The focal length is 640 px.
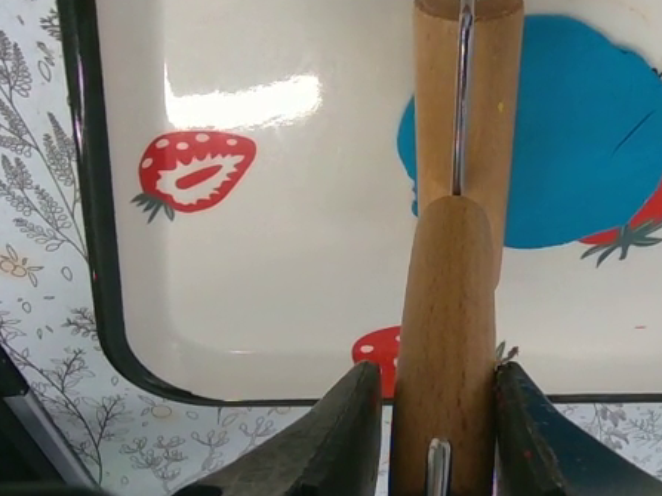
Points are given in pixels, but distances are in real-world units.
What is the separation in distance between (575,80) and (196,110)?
4.88 inches

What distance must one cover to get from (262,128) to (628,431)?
29.1cm

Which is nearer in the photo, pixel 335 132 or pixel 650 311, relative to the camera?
pixel 335 132

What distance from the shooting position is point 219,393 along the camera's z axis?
298 millimetres

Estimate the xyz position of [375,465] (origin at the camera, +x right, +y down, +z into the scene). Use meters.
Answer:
(0.008, 0.041, 0.118)

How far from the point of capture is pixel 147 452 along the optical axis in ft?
1.06

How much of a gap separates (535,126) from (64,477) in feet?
0.88

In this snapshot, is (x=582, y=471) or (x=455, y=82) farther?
(x=455, y=82)

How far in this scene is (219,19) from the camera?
0.639 ft

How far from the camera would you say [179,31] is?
196mm

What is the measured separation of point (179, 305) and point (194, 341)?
0.069ft

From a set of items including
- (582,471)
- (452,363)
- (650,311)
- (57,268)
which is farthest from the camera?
(650,311)

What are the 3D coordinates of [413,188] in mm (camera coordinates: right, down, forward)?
(31, -22, 236)

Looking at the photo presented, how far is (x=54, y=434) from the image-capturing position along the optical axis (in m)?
0.31

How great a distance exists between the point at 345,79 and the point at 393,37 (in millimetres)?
20

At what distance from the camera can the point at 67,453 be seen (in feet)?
1.04

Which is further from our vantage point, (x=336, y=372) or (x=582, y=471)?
(x=336, y=372)

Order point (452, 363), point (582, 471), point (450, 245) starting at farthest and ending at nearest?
point (450, 245), point (452, 363), point (582, 471)

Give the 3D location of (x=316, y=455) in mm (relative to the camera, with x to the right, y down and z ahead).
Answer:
(-2, 28, 88)

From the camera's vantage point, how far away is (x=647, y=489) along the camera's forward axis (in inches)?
2.62

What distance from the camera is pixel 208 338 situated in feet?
0.90

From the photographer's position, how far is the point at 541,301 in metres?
0.28
